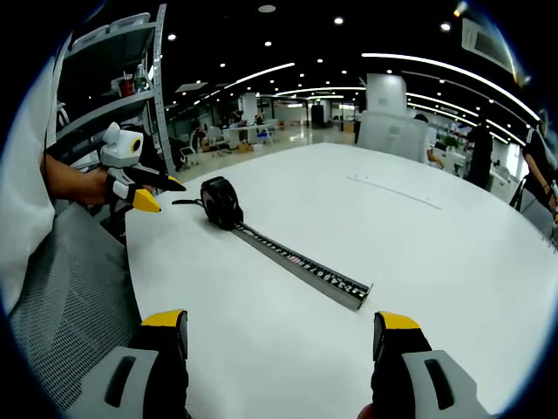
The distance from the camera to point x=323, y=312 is 7.0 inches.
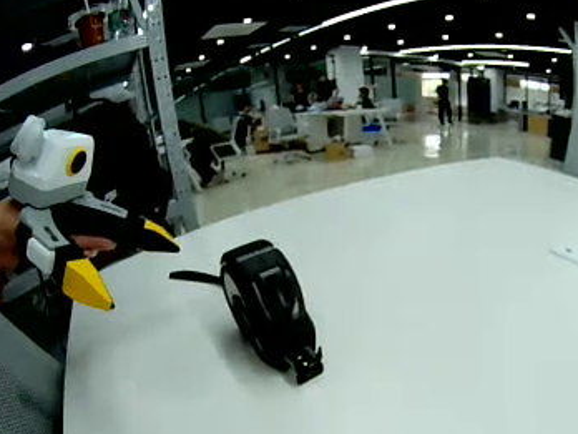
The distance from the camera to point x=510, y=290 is 11.8 inches.
